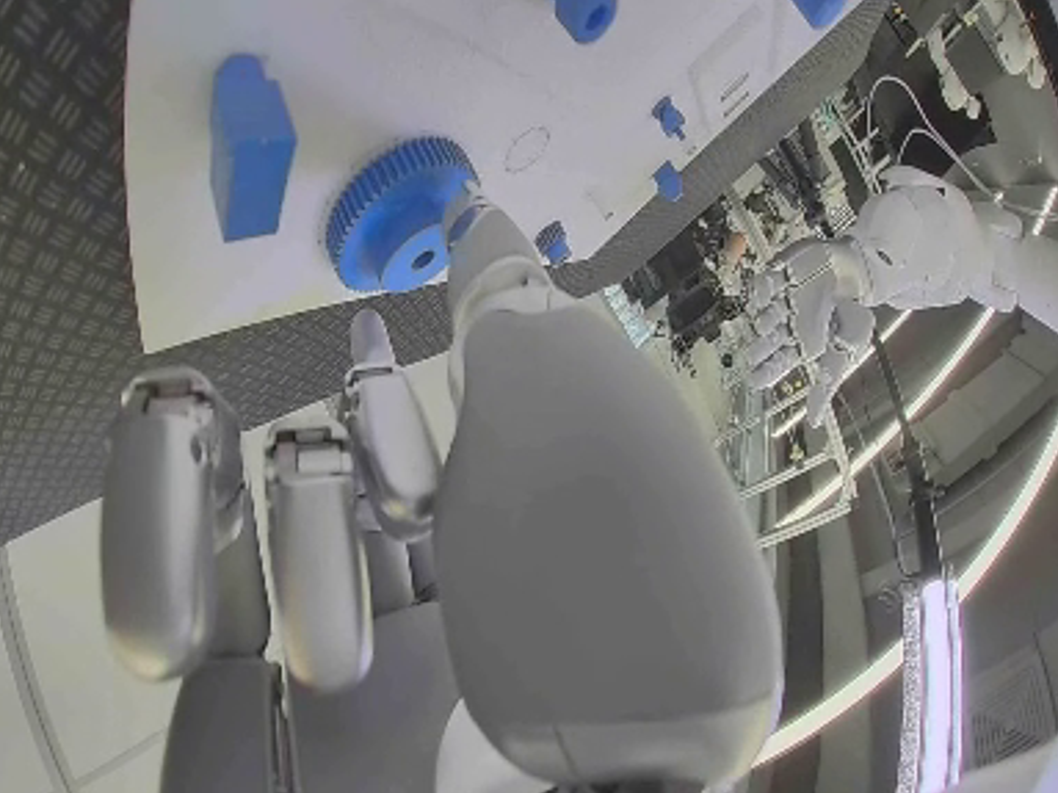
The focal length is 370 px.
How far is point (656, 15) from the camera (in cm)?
11.2
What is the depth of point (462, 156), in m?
0.12
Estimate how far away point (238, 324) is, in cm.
13.9
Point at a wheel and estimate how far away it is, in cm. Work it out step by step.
Location: (399, 214)
Opposite edges: (369, 292), (423, 135)
Span in pixels = √((423 − 369)² + (292 − 135)²) = 166 px
Real span ≈ 5.3 cm
Depth = focal length × real span / span in pixels = 370 × 5.3 / 166 = 11.8 cm
